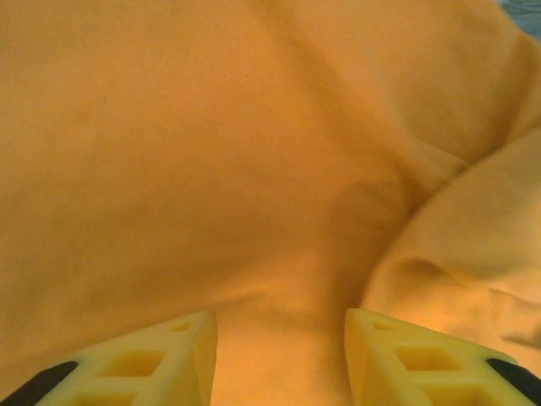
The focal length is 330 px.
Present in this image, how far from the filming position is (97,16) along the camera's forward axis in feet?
0.439

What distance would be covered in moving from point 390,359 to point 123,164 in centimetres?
11.8

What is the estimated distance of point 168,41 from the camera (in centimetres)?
14.1

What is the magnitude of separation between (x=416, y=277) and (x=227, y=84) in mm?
119

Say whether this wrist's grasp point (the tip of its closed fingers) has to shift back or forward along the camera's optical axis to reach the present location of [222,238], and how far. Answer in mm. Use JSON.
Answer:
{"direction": "forward", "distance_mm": 49}

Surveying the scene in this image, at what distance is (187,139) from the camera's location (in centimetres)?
14.1

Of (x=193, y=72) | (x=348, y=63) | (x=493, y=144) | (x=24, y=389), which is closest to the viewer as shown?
(x=24, y=389)

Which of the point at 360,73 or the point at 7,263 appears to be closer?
the point at 7,263

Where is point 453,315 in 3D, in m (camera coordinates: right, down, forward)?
(0.084, 0.053, 0.155)

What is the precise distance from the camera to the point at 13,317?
0.118m

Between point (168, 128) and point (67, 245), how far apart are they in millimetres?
61

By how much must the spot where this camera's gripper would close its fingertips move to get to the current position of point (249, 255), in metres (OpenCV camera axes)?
(-0.012, -0.013, 0.052)

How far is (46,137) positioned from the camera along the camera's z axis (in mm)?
127

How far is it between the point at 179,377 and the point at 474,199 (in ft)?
0.468

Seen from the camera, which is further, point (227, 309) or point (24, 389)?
point (227, 309)

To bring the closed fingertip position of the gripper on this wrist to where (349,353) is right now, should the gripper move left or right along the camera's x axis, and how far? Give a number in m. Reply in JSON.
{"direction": "right", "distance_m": 0.019}

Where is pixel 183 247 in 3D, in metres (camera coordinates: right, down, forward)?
(-0.038, 0.018, 0.137)

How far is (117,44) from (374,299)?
14.8 cm

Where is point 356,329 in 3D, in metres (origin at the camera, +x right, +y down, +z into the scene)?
(0.020, 0.031, 0.080)

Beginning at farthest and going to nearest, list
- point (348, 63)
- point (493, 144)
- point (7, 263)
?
point (493, 144)
point (348, 63)
point (7, 263)

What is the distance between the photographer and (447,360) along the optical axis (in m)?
0.066

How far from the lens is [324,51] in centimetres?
16.1

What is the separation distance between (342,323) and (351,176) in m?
0.069

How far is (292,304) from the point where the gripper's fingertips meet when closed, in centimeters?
5.6

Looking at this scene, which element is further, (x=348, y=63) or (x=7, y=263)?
(x=348, y=63)

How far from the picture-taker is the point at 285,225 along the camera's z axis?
0.491 ft

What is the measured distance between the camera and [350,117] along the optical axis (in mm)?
161
